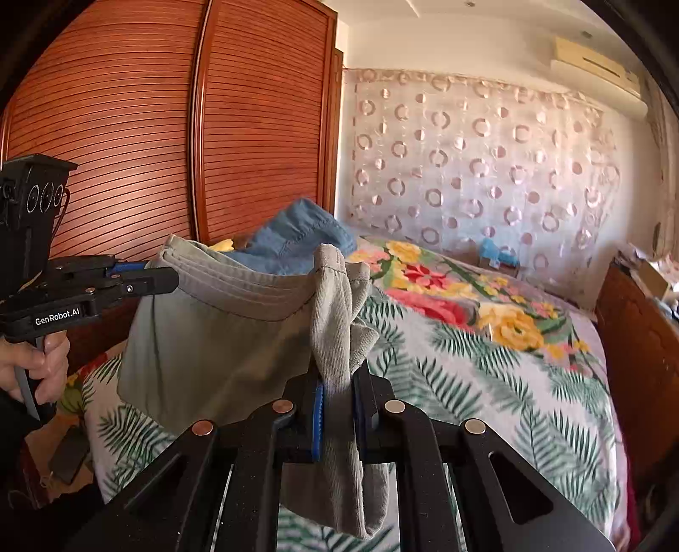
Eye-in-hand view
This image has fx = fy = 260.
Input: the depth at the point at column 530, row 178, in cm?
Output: The range from the camera to the point at column 530, row 178 is 135.2 cm.
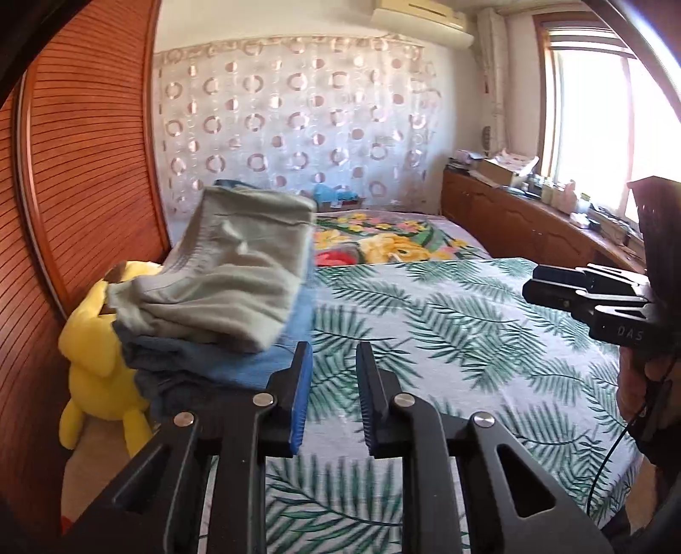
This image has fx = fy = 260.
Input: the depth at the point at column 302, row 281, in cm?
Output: The range from the camera to the point at column 302, row 281 is 23.2 cm.
